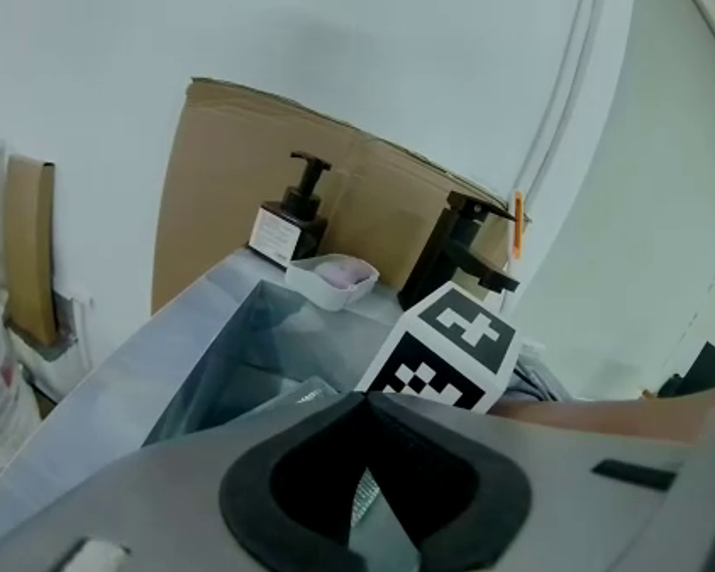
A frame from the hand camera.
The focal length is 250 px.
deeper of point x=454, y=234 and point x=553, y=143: point x=553, y=143
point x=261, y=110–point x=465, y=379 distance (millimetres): 418
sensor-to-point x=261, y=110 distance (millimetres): 319
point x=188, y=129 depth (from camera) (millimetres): 324
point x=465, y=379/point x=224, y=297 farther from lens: point x=224, y=297
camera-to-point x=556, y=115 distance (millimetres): 335
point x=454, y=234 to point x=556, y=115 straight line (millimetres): 347
